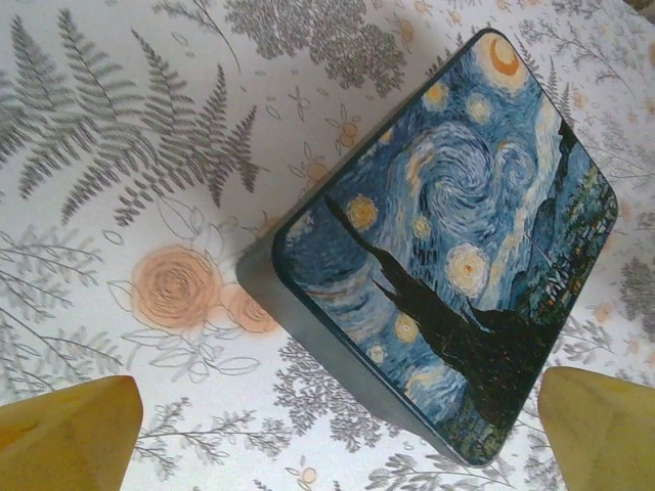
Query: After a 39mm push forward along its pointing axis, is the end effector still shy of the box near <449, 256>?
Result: yes
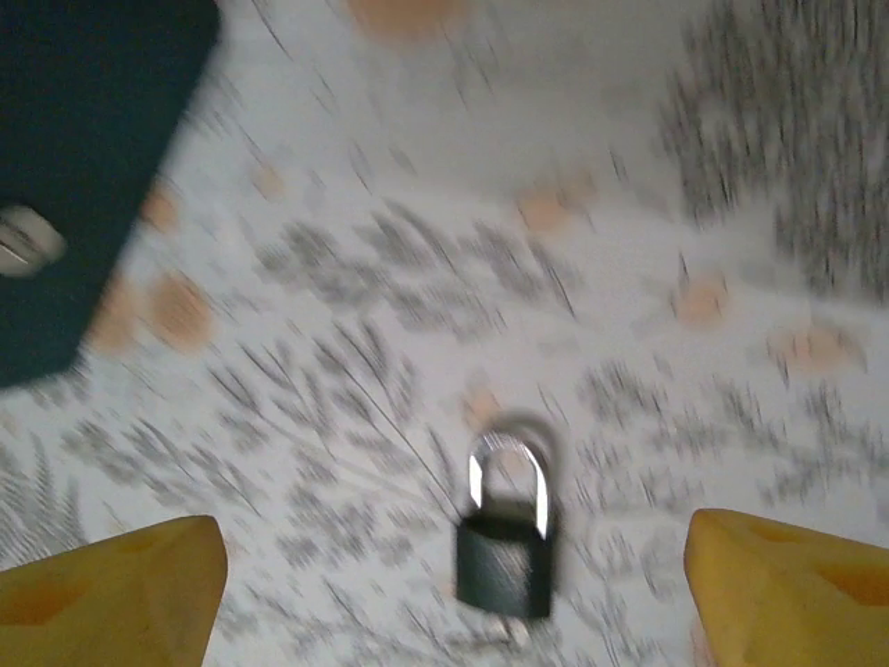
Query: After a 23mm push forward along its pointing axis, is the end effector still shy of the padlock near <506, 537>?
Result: yes
